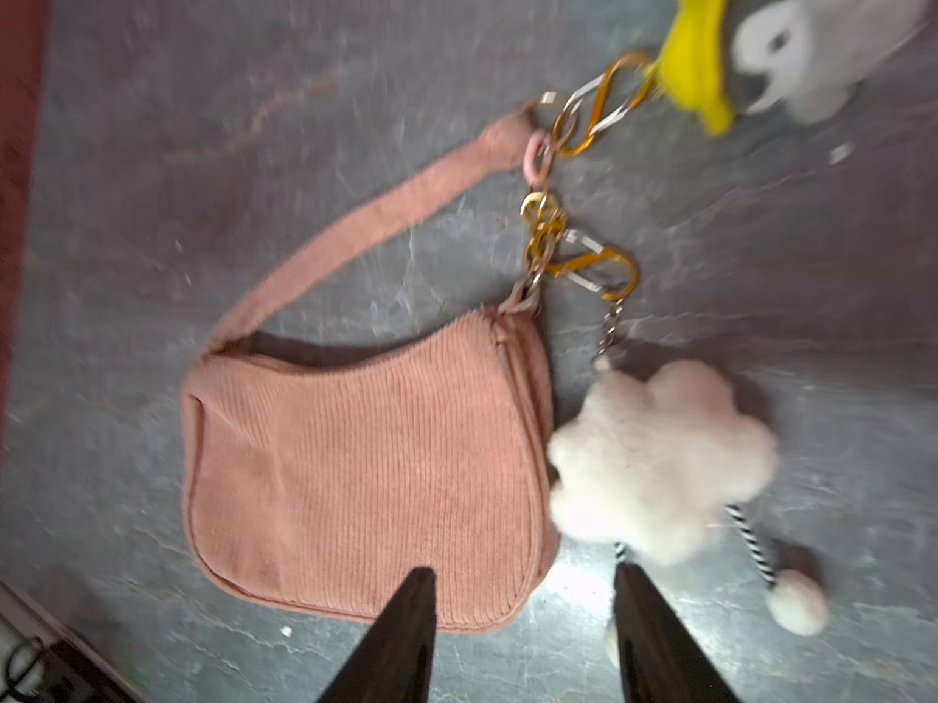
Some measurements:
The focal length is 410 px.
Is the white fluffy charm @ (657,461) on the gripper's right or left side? Right
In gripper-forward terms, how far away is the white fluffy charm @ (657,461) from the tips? 6.3 cm
